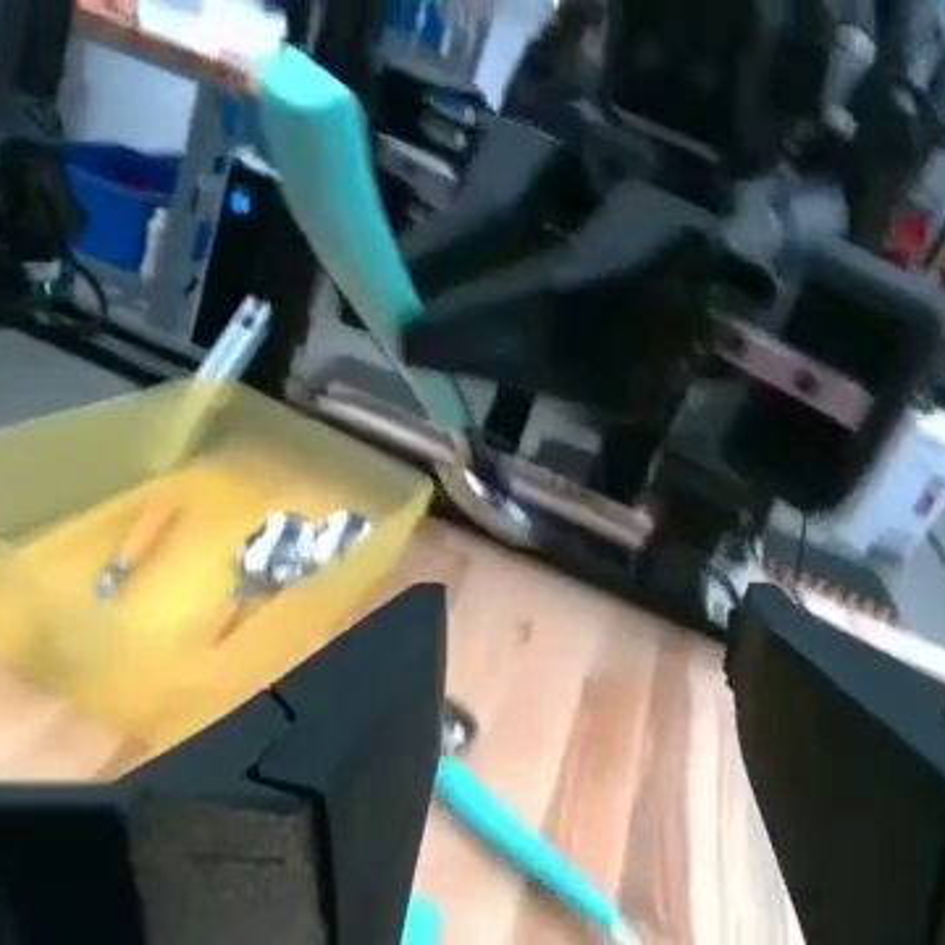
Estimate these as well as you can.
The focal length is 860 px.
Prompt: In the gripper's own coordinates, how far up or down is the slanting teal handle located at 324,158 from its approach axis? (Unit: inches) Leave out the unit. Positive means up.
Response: +2.2

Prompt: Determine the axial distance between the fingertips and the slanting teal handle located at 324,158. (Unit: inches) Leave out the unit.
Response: 2.1

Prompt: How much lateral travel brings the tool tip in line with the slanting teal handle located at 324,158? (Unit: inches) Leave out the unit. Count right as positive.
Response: -1.6

